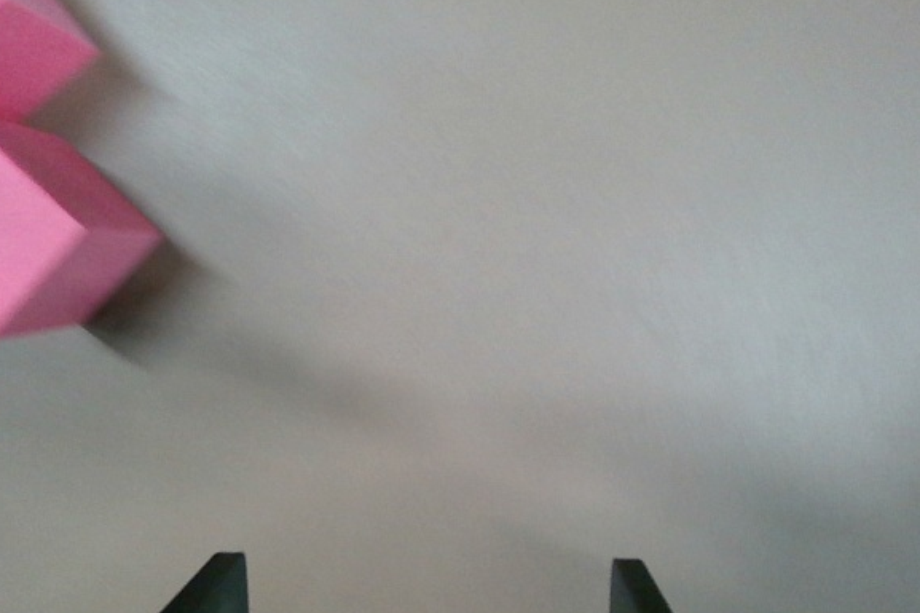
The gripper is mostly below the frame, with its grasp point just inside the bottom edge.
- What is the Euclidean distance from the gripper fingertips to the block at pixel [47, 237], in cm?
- about 18.9 centimetres
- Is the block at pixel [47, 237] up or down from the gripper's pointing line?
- up
